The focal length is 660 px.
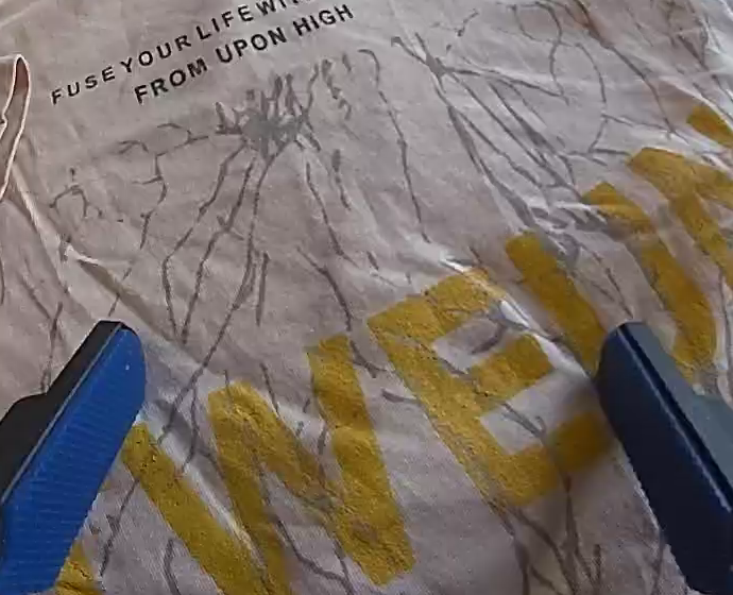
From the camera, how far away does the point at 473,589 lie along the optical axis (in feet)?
0.330

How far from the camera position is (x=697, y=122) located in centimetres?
14.2

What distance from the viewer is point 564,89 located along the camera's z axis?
5.88 inches

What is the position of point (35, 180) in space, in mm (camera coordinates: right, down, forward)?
(-79, -25, 140)

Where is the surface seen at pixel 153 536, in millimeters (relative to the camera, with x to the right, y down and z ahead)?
(-37, 44, 107)

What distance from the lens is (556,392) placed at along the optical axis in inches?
4.58

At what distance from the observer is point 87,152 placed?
0.470 feet

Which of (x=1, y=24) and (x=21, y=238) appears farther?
(x=1, y=24)

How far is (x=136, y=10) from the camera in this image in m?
0.165

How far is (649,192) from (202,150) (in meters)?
0.101

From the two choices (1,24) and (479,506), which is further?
(1,24)

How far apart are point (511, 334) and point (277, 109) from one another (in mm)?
74

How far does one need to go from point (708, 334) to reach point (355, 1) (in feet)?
0.402

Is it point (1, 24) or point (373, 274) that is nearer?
point (373, 274)

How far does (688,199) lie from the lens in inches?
5.24

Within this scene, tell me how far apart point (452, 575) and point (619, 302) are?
0.061 meters

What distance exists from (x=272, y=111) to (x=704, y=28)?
0.122 meters

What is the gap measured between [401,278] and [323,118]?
0.045m

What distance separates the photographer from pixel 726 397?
0.114 m

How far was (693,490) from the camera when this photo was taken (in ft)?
0.249

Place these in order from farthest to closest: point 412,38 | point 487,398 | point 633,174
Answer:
point 412,38, point 633,174, point 487,398

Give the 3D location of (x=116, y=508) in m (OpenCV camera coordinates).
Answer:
(-0.045, 0.040, 0.109)

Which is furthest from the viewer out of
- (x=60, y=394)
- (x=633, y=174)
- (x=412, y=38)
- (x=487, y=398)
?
(x=412, y=38)
